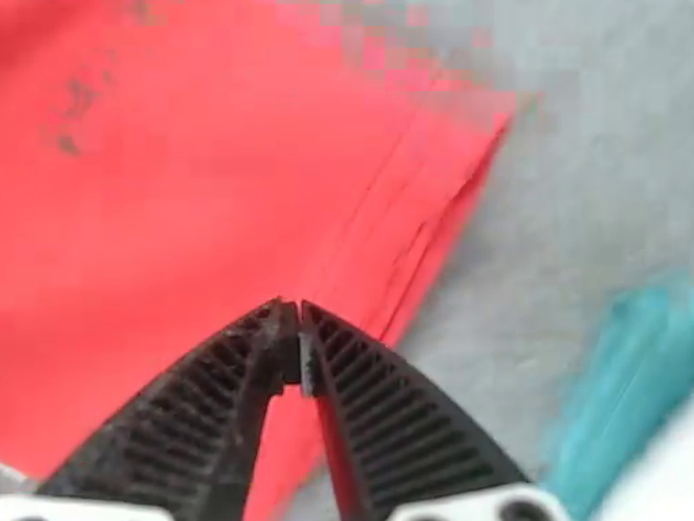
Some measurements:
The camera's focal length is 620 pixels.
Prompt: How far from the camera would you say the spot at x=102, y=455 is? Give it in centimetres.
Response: 8.9 cm.

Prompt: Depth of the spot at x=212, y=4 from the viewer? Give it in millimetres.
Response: 177 mm.

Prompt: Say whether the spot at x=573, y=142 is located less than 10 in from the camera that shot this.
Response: Yes.

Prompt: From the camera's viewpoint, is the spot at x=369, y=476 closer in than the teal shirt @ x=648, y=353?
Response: Yes.

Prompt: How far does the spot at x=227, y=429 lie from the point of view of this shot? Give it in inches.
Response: 3.8 in.

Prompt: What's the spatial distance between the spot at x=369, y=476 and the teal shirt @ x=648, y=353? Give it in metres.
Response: 0.141 m.

